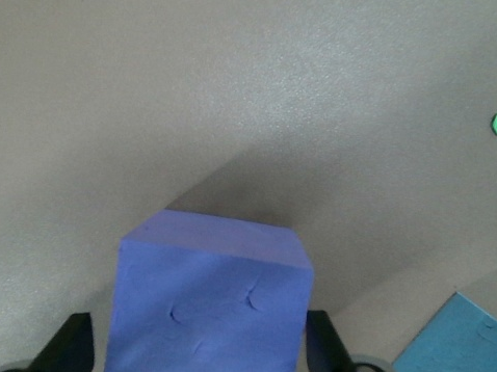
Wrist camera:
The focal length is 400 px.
If the picture were mirrored vertically, on which side of the purple matte foam cube at (x=206, y=324) would the light blue foam cube at (x=484, y=355) show up, right or left?
=> right
Sweeping across the image from its left edge, which of the purple matte foam cube at (x=206, y=324) or the light blue foam cube at (x=484, y=355) would the gripper draw level with first?
=> the purple matte foam cube
